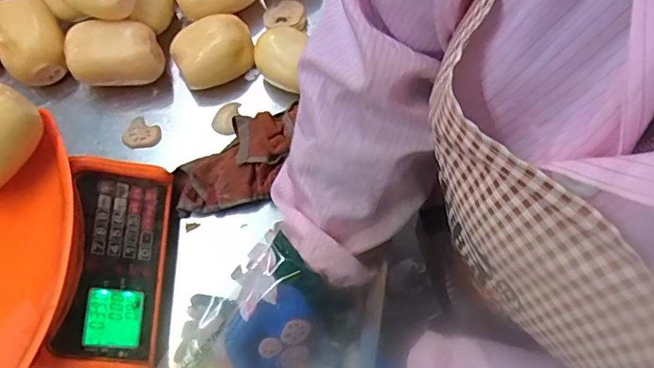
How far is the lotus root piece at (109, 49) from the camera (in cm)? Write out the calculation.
Endpoints: (64, 53), (164, 53)
Actual span: about 12.1 cm
Span in pixels = 164 - 64 = 100 px
Focal length: about 500 px
Depth = focal length * actual span / span in pixels = 500 * 12.1 / 100 = 60.5 cm
